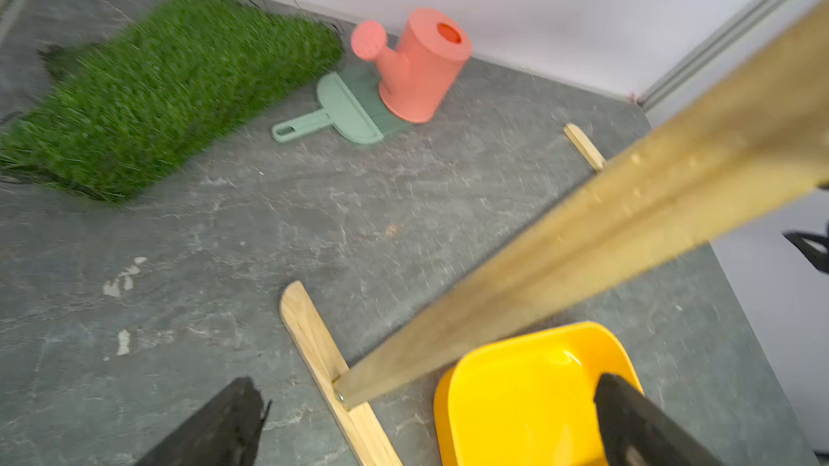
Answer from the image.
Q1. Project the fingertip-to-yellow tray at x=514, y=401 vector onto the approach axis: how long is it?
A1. 19.5 centimeters.

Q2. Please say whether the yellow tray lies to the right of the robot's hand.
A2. Yes.

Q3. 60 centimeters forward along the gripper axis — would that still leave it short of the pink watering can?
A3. No.

